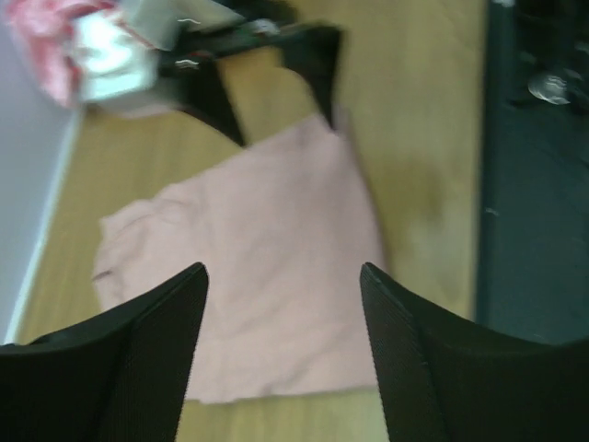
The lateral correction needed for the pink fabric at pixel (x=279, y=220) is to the left.
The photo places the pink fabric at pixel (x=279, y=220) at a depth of 0.40 m.
